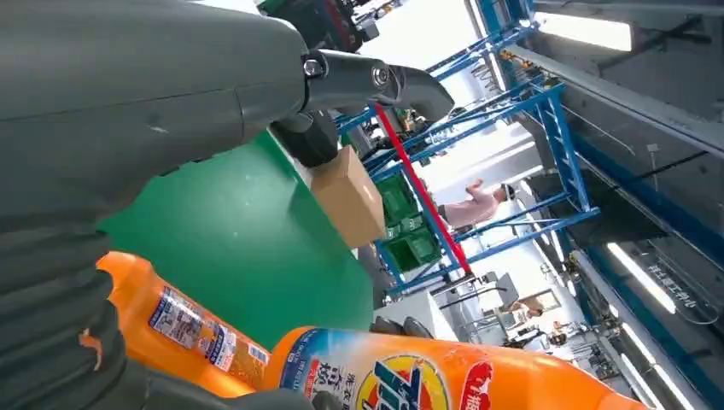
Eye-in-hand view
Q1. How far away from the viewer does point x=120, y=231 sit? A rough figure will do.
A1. 0.40 m.

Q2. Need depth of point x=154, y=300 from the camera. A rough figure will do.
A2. 0.33 m.

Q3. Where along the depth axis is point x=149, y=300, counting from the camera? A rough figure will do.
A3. 0.33 m.

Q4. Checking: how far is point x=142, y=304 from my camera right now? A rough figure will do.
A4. 0.32 m.

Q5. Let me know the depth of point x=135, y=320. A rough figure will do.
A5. 0.31 m.

